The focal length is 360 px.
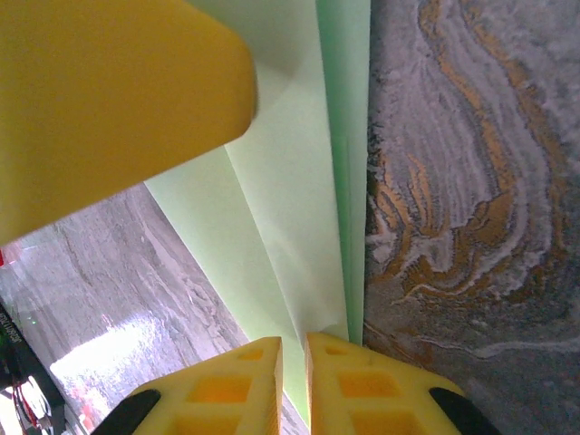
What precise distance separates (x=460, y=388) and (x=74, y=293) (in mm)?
214

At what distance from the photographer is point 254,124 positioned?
0.250 feet

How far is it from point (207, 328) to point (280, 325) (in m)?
0.043

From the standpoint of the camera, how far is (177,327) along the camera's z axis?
14.4 cm

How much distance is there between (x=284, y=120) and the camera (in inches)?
2.84

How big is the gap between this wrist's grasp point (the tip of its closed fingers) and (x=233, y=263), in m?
0.030

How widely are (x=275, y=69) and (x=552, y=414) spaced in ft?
0.274

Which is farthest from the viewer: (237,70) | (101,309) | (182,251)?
(101,309)

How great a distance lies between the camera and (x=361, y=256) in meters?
0.079

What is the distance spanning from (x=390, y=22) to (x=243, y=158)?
40 mm

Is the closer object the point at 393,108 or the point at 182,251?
the point at 393,108

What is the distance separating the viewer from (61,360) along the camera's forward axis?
270 millimetres

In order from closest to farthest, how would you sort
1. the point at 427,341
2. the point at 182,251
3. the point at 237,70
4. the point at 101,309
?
1. the point at 237,70
2. the point at 427,341
3. the point at 182,251
4. the point at 101,309

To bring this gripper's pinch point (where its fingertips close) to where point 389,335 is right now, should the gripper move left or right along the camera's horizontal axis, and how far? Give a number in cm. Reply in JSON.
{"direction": "right", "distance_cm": 2.2}

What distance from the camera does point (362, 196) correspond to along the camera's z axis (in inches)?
2.92

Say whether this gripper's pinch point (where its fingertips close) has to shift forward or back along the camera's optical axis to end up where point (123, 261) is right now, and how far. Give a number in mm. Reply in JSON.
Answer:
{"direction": "forward", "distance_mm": 64}

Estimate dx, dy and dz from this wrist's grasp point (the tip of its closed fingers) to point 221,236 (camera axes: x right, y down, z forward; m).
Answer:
(-0.021, -0.030, 0.006)

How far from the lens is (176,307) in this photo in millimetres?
139

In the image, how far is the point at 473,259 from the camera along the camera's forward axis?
0.067m

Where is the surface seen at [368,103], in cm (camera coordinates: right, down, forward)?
(1.6, -2.3, 7.1)

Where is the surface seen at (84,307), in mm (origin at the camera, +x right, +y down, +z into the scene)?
(-121, 53, 205)

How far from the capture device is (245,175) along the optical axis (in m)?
0.083

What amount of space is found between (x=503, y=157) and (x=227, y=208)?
0.206ft

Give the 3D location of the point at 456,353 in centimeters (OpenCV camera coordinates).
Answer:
(3.5, 2.8, 7.4)

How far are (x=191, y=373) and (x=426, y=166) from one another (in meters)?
0.061

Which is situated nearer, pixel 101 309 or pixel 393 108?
pixel 393 108

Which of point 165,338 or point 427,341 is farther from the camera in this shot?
point 165,338
